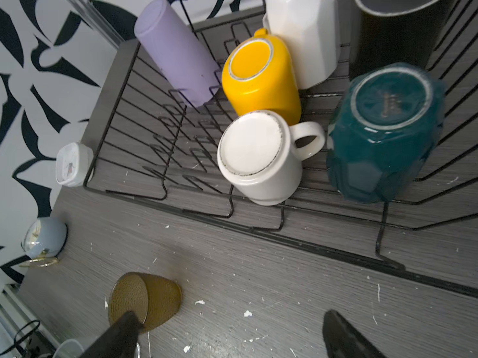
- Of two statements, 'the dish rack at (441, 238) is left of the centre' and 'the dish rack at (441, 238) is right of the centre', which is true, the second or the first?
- the second
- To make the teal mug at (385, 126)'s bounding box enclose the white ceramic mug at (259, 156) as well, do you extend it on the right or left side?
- left
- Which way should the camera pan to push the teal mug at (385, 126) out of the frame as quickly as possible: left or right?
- left
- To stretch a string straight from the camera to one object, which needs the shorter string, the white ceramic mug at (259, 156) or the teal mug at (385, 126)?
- the teal mug
